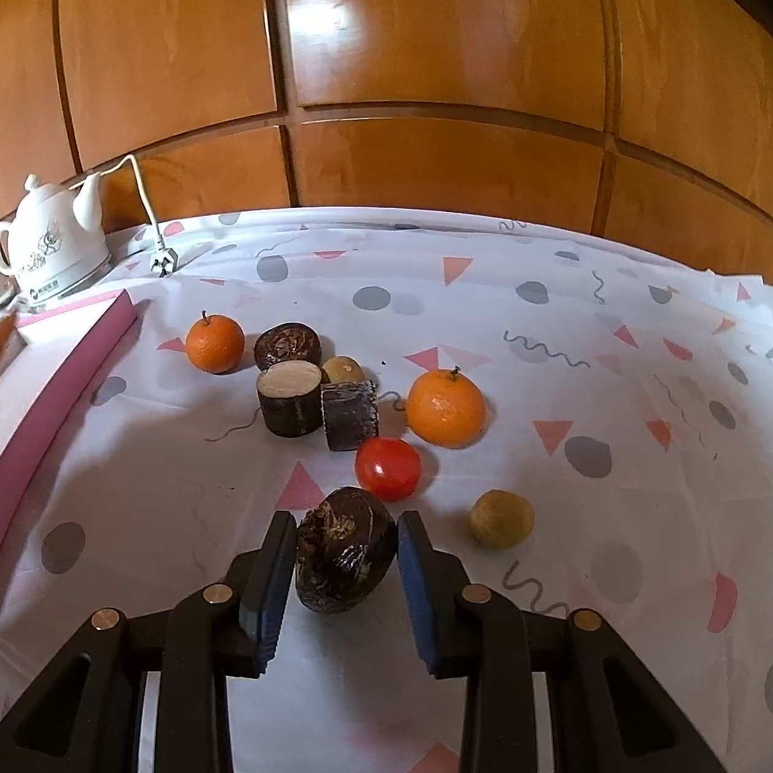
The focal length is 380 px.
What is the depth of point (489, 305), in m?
0.279
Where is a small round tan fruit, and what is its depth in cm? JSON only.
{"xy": [502, 517], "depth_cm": 13.5}
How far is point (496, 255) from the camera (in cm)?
33.3
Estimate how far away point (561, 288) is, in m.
0.274
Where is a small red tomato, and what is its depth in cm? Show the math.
Position in the image: (389, 467)
Endpoints: (355, 469), (421, 469)
Size in pixels = 421 - 355 = 66 px
True size ≈ 2.8 cm
Distance = focal length × true size / size in pixels = 380 × 2.8 / 66 = 16.1 cm
